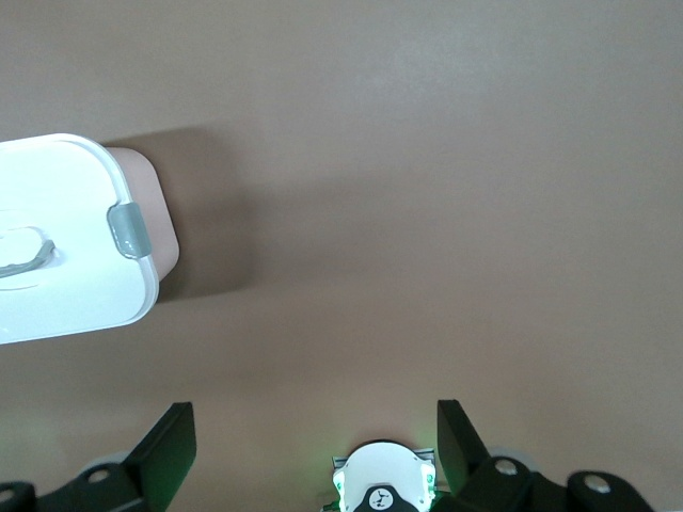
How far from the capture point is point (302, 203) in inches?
23.91

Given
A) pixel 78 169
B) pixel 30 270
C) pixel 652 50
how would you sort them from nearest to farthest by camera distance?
1. pixel 78 169
2. pixel 30 270
3. pixel 652 50

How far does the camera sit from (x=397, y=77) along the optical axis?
54.8 cm

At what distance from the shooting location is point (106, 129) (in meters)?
0.59

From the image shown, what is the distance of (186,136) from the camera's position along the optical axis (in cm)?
58.5

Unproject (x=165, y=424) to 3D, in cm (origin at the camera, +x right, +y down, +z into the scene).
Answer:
(-5.7, 5.3, 13.1)

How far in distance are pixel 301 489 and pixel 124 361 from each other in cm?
40.1

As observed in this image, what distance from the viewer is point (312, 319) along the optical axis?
665 mm

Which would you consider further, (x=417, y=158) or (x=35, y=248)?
(x=417, y=158)

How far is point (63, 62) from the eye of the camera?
0.56 meters

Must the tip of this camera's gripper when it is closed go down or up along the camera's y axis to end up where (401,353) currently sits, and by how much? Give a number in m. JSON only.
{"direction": "down", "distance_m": 0.097}

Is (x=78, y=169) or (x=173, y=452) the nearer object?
(x=173, y=452)

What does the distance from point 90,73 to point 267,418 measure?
60.4 centimetres

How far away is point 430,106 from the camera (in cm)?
55.8

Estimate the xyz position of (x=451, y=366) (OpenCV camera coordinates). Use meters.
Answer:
(0.177, 0.179, 0.679)

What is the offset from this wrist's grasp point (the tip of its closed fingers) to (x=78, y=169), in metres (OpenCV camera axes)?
(-0.286, -0.159, 0.293)

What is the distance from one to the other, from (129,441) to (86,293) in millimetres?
401

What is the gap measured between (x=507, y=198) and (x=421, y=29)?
0.845 ft

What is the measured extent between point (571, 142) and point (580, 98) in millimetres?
56

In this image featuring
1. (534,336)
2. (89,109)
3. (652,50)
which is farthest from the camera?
(534,336)

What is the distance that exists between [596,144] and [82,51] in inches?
28.04

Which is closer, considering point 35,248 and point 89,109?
point 35,248

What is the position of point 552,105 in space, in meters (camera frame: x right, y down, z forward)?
(0.279, -0.205, 0.549)

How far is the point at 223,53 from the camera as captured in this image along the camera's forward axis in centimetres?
54.9

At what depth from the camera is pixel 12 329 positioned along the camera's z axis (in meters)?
0.52

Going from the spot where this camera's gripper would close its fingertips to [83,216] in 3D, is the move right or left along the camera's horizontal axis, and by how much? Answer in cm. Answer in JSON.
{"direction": "left", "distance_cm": 29.0}

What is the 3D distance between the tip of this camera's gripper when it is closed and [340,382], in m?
0.56
